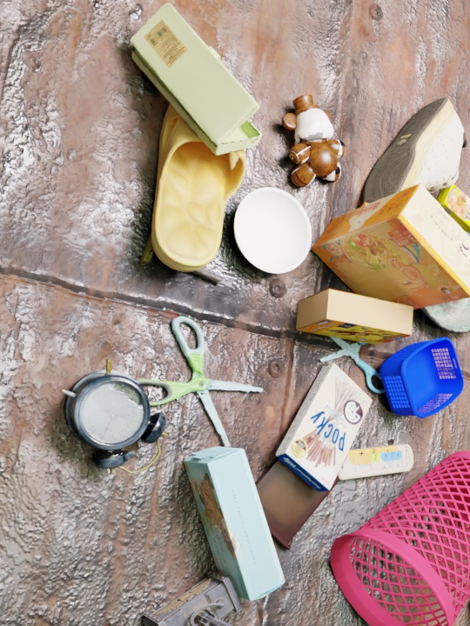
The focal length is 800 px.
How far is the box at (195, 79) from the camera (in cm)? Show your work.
Edge pixels: (145, 22), (251, 147)
True size parallel to the image plane ≈ 19.2 cm
Apparent size = sqrt((251 - 145)^2 + (147 - 22)^2) = 164 px
Distance = focal length * true size / apparent size = 800 * 19.2 / 164 = 93.7 cm
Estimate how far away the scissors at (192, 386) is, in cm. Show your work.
Edge pixels: (173, 335), (263, 389)
True size parallel to the image plane ≈ 12.8 cm
Apparent size = sqrt((263 - 173)^2 + (389 - 335)^2) = 105 px
Distance = focal length * true size / apparent size = 800 * 12.8 / 105 = 97.5 cm
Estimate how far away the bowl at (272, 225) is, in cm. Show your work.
Edge pixels: (273, 187), (273, 274)
True size parallel to the image plane ≈ 11.2 cm
Apparent size = 274 - 187 = 87 px
Distance = focal length * true size / apparent size = 800 * 11.2 / 87 = 103.0 cm
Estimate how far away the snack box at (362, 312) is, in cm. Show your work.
Edge pixels: (297, 307), (413, 326)
True size parallel to the image plane ≈ 15.5 cm
Apparent size = sqrt((413 - 297)^2 + (326 - 307)^2) = 118 px
Distance = focal length * true size / apparent size = 800 * 15.5 / 118 = 105.1 cm
